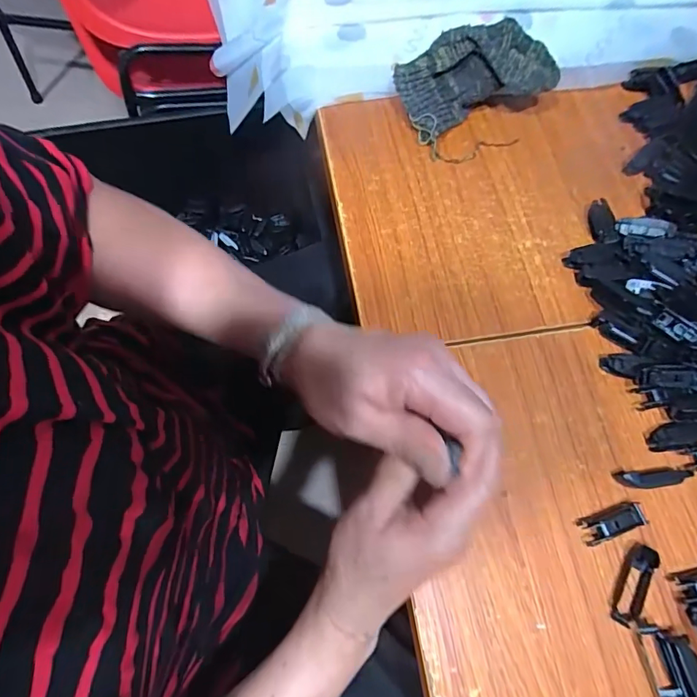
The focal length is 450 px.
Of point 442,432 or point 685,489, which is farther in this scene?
point 685,489

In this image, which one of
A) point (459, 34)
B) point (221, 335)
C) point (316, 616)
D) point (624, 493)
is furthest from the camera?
point (459, 34)

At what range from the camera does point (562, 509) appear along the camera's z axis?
0.342m

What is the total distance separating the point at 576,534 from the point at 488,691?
0.406ft

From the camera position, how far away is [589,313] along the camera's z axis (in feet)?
1.305

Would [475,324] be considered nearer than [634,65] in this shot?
Yes

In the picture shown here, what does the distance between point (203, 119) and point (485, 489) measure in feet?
2.674

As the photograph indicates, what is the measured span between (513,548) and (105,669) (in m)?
0.264

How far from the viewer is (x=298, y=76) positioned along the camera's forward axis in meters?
0.469

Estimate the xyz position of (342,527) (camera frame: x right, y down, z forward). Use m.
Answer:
(-0.003, 0.104, 0.262)

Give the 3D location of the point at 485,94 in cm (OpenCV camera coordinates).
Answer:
(13.6, -25.3, 44.9)

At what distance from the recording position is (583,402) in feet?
1.221

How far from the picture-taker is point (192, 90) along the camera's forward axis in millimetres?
807

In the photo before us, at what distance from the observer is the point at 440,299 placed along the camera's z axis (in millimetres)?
395

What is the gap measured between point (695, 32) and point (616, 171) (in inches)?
7.13

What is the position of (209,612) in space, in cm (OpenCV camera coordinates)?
(-10.6, 20.2, 34.4)

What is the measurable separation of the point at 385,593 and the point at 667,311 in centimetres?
31.6

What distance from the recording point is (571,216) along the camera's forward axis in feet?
1.415

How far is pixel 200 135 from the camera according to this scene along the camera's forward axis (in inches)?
32.66

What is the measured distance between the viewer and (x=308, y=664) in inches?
9.89

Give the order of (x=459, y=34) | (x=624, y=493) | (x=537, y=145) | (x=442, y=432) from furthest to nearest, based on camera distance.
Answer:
(x=537, y=145), (x=459, y=34), (x=624, y=493), (x=442, y=432)

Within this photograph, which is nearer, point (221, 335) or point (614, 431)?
point (221, 335)

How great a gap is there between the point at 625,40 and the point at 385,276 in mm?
376
